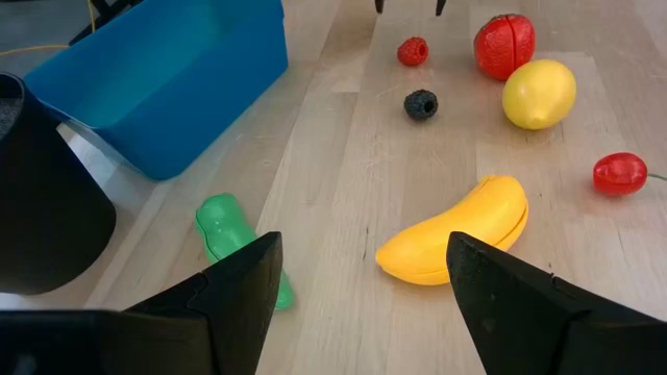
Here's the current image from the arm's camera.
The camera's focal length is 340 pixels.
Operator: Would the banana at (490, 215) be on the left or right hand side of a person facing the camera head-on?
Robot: left
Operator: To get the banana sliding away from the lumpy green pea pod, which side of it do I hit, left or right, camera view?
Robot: left
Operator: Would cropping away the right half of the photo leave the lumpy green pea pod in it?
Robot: yes
